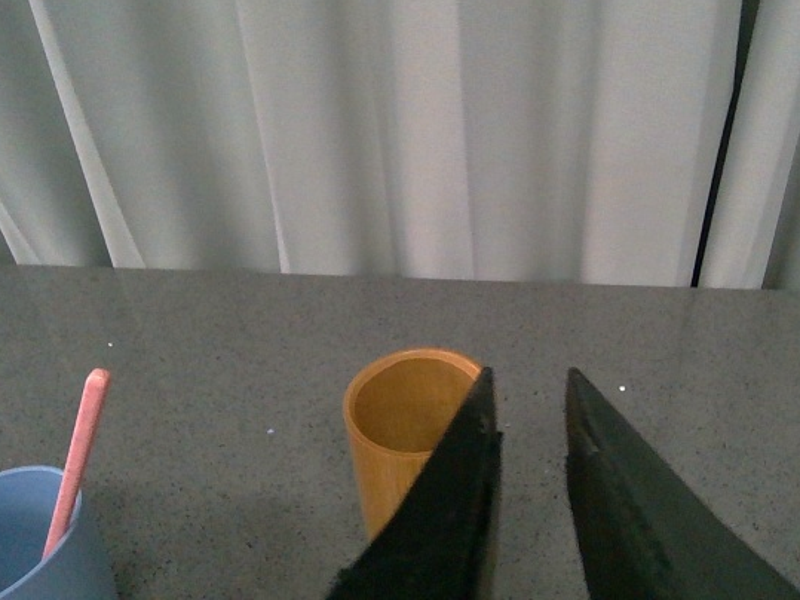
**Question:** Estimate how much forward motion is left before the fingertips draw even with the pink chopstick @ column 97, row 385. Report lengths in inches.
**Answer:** 3.4

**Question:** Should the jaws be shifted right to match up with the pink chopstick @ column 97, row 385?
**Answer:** no

